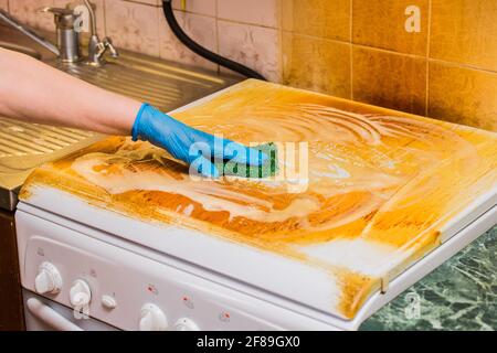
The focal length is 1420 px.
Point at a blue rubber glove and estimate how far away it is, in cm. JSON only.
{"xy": [190, 142], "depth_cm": 202.1}
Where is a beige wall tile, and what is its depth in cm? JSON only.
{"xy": [389, 79], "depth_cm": 225.1}
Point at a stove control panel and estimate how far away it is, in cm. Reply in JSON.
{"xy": [135, 284], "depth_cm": 189.9}
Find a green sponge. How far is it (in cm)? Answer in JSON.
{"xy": [252, 169], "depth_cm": 200.9}
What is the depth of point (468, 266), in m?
1.88
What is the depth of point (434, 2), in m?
2.14
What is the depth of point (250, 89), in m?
2.34
